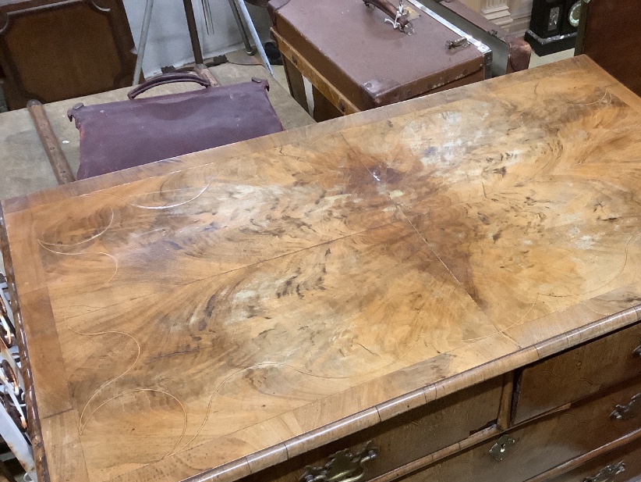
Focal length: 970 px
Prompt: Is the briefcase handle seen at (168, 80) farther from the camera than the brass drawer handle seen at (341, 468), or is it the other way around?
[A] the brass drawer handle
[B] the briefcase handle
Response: [B]

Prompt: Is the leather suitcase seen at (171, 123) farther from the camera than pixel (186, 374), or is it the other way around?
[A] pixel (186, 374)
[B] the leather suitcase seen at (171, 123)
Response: [B]

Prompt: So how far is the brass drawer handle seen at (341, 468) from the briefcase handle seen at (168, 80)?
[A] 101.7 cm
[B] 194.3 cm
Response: [A]

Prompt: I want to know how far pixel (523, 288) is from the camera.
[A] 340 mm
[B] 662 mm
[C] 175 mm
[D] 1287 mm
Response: [D]

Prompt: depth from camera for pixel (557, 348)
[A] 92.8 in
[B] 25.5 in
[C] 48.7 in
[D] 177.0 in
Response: [C]

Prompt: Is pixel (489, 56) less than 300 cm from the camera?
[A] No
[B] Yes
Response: [B]

